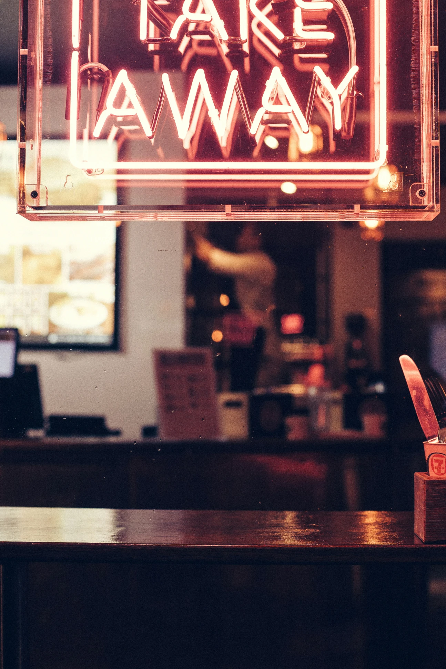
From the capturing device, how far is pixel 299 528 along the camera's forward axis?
165 centimetres

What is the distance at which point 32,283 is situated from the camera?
4304mm

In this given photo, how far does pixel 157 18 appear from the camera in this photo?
6.26 ft

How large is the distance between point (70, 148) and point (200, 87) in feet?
1.46

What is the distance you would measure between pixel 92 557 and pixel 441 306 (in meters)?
5.49

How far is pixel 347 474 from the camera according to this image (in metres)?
2.69

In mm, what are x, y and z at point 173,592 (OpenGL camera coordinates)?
(-200, -1054, -2504)

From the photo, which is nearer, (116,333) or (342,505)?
(342,505)

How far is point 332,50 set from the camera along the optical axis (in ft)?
6.21

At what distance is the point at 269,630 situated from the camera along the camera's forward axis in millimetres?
2476

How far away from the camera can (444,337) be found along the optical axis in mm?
3764

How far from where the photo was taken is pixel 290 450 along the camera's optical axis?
2617mm

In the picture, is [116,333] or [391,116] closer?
[391,116]

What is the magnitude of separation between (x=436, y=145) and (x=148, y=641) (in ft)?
6.91

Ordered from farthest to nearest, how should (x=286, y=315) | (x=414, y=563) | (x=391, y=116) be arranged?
1. (x=286, y=315)
2. (x=391, y=116)
3. (x=414, y=563)

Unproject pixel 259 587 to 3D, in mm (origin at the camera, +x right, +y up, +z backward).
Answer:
(151, -1045, -2527)

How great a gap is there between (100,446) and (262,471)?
28.9 inches

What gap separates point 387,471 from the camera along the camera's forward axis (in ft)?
8.69

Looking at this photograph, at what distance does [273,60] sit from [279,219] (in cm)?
51

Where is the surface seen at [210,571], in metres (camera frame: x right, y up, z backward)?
(-0.05, -0.99, -2.55)

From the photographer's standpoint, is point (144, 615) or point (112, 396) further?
point (112, 396)

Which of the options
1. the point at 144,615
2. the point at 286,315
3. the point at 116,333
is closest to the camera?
the point at 144,615

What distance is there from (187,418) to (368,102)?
163cm
